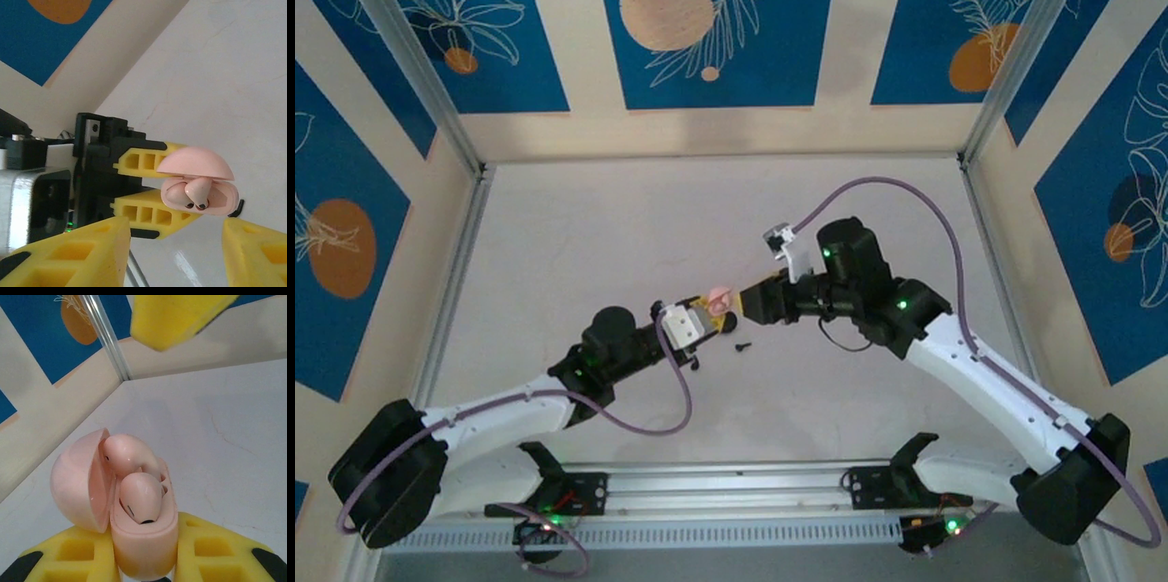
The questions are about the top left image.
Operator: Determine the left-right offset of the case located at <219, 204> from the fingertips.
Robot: 22 millimetres to the right
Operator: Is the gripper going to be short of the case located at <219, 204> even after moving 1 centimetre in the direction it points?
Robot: yes
